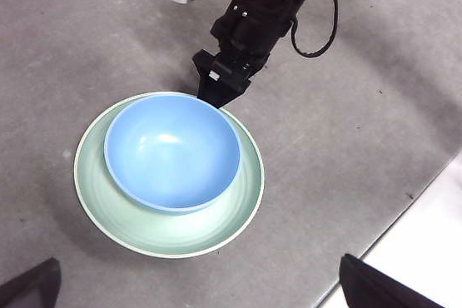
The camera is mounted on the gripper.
Q: In which horizontal direction in the image must the plate located at (180, 235) be moved to line up with the gripper?
A: right
Q: Should the gripper move right or left so that it ends up closer to the bowl located at (171, 151)?
A: left
Q: If the robot picked up the plate located at (180, 235), which way would it have to carry it in the image to reach the bowl located at (171, 151), down or up?
A: up
Q: Would a 0.15 m advance of the gripper push its fingertips past the spot where they're even with the bowl located at (171, 151)? (Y/N)
A: N
Q: Would the fingertips overshoot the plate located at (180, 235) if the gripper advanced 0.5 m? (Y/N)
A: Y
